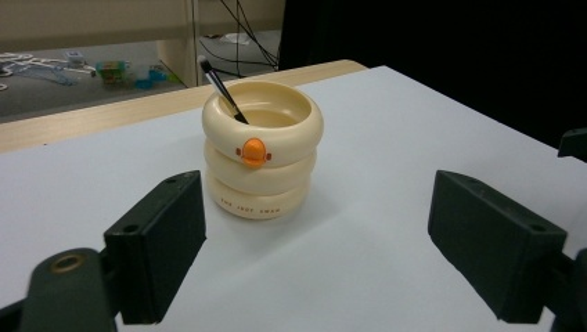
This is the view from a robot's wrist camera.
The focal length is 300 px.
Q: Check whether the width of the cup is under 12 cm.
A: Yes
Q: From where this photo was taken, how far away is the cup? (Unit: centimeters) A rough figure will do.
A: 22 cm
